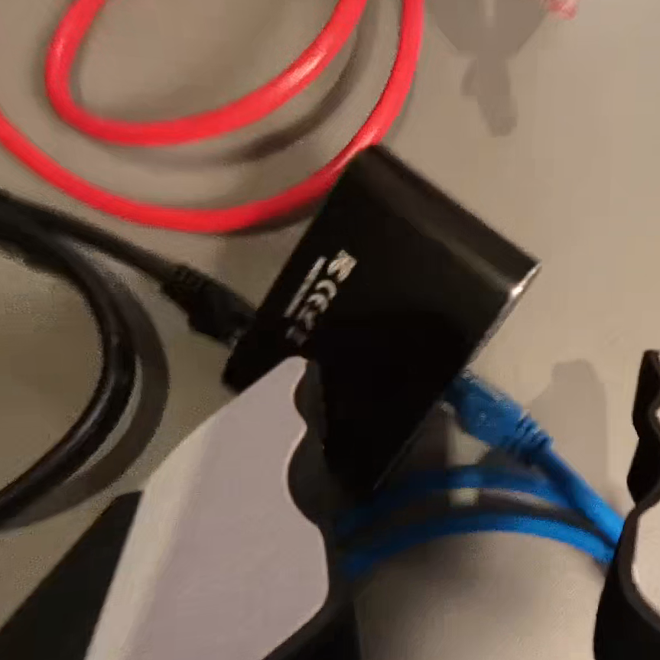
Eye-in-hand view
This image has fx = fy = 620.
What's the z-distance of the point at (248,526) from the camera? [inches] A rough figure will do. Seen from the camera, the point at (248,526) lies at a depth of 3 in.
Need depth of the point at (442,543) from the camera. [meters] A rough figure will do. The depth of the point at (442,543) is 0.17 m.
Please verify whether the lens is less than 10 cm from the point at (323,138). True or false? false
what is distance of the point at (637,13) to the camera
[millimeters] The distance from the camera to the point at (637,13) is 211 mm.
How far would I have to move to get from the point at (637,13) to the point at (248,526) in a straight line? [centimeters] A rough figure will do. The distance separating the point at (637,13) and the point at (248,526) is roughly 22 cm.
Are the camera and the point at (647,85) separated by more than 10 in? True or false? false
